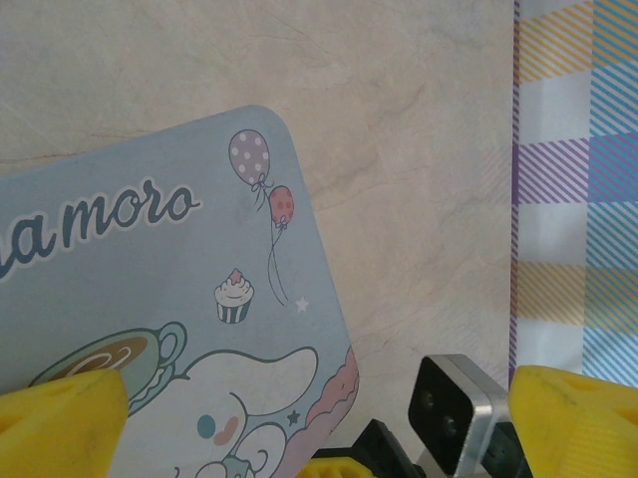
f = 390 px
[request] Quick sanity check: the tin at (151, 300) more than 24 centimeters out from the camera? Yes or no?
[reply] No
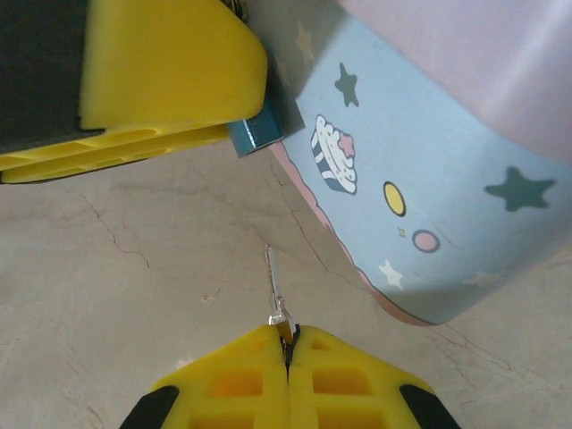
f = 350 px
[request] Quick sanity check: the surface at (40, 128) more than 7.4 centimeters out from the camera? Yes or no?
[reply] No
